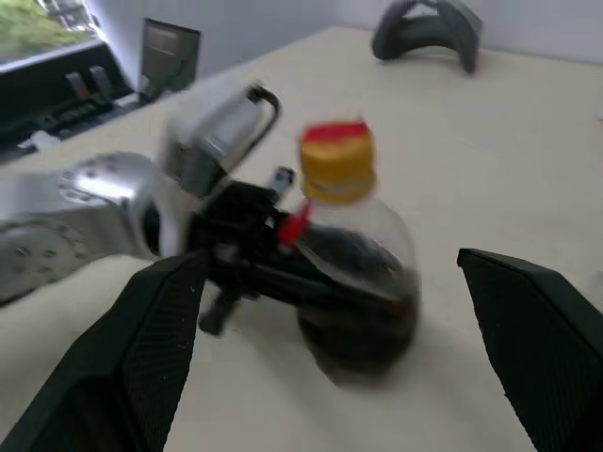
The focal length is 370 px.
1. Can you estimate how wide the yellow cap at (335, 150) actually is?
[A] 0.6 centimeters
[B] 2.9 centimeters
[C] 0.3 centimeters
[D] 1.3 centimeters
B
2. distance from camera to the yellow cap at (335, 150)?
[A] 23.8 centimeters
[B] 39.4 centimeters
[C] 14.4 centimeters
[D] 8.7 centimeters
C
